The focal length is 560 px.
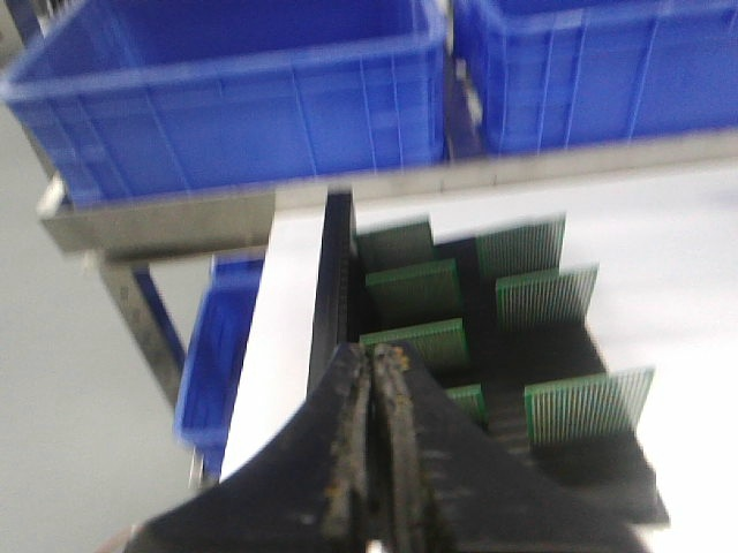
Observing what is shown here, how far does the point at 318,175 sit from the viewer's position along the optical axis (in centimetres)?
61.1

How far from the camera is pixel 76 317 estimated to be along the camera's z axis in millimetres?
1681

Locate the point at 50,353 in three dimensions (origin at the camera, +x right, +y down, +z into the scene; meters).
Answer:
(-0.880, 0.281, 1.569)

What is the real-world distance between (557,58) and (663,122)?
0.148 metres

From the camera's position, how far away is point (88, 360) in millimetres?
1529

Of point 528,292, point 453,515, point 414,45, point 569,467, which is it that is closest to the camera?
point 453,515

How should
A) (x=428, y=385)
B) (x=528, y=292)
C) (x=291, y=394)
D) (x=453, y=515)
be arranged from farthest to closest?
(x=291, y=394)
(x=528, y=292)
(x=428, y=385)
(x=453, y=515)

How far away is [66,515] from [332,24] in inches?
43.20

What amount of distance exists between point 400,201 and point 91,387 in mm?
1178

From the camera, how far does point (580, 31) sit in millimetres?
509

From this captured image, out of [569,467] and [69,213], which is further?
[69,213]

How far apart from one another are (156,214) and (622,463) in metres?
0.511

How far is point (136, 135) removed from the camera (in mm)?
565

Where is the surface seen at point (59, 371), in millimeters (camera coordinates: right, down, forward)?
(-820, 319, 1506)

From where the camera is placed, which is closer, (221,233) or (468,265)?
(468,265)

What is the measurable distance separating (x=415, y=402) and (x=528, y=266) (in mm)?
361

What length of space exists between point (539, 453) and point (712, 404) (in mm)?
135

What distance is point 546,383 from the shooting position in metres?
0.360

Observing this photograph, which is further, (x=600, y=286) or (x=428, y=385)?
(x=600, y=286)

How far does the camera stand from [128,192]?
0.614 metres

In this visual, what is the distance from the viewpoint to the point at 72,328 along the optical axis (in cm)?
163.9

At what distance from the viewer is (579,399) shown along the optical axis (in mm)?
291

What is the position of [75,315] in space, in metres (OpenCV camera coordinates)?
(-0.874, 0.190, 1.692)
